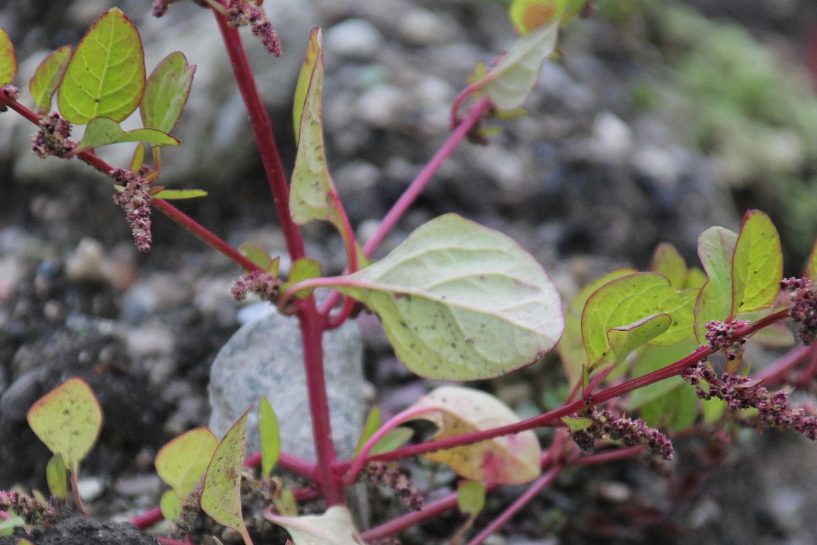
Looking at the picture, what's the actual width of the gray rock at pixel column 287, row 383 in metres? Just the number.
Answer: 0.027
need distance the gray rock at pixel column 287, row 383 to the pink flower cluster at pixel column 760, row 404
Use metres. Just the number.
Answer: 0.113
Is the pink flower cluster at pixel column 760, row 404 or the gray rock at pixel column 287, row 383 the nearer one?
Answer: pink flower cluster
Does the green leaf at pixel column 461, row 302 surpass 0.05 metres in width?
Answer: no
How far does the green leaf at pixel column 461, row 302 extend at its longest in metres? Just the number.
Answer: 0.037
